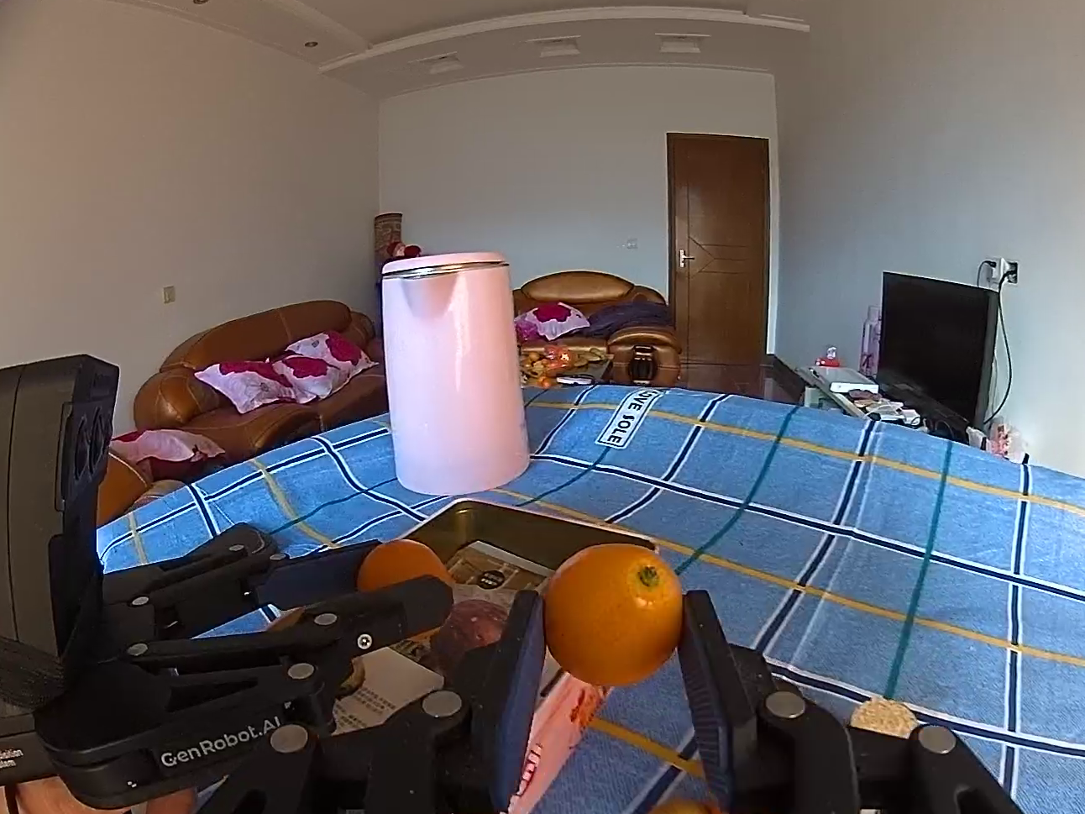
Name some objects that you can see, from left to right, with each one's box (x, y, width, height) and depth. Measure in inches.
- brown leather sofa: [134, 301, 253, 161], 66.2 in
- pink floral pillow: [196, 361, 102, 52], 73.8 in
- pink floral pillow: [273, 354, 75, 49], 88.7 in
- pink floral pillow: [285, 332, 89, 49], 103.5 in
- pink kettle: [381, 253, 148, 242], 17.4 in
- brown leather sofa: [513, 270, 169, 116], 130.9 in
- pink floral pillow: [514, 302, 76, 40], 136.5 in
- brown wooden door: [668, 134, 101, 231], 150.9 in
- black television: [877, 272, 122, 156], 57.9 in

